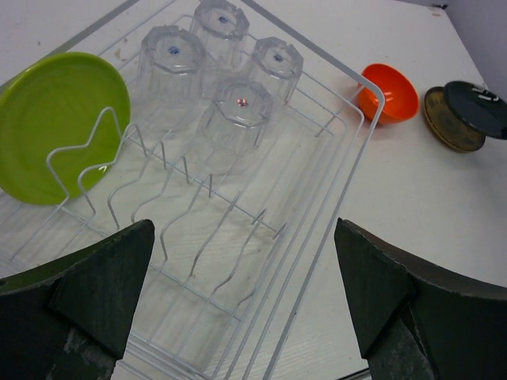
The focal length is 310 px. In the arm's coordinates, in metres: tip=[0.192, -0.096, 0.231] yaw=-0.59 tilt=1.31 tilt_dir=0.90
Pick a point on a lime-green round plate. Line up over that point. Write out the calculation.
Lime-green round plate: pixel (51, 104)
Where the gripper would land: (186, 300)
Error right in the picture ≈ -0.142 m
Error up in the picture ≈ 0.141 m
Picture right, in the arm's axes = (cos(yaw), sin(yaw)) = (cos(-0.59), sin(-0.59)) = (0.831, -0.556)
Picture up, in the arm's axes = (-sin(yaw), cos(yaw)) = (0.556, 0.831)
Move = error right × picture right + error up × picture up = -0.142 × (0.831, -0.556) + 0.141 × (0.556, 0.831) = (-0.040, 0.196) m
Goal = tip + move = (0.192, -0.096) + (-0.040, 0.196) = (0.152, 0.100) m
Distance to move = √((-0.040)² + 0.196²) = 0.200 m
Already lined up (within 0.02 m)? 0.200 ≥ 0.02, so no
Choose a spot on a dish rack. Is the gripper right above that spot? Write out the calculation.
Dish rack: pixel (236, 249)
Where the gripper would land: (186, 300)
Error right in the picture ≈ 0.054 m
Error up in the picture ≈ 0.060 m
Picture right, in the arm's axes = (cos(yaw), sin(yaw)) = (cos(-0.59), sin(-0.59)) = (0.831, -0.556)
Picture up, in the arm's axes = (-sin(yaw), cos(yaw)) = (0.556, 0.831)
Move = error right × picture right + error up × picture up = 0.054 × (0.831, -0.556) + 0.060 × (0.556, 0.831) = (0.078, 0.020) m
Goal = tip + move = (0.192, -0.096) + (0.078, 0.020) = (0.270, -0.076) m
Distance to move = √(0.078² + 0.020²) = 0.081 m
Lined up (within 0.02 m)? 0.081 ≥ 0.02, so no
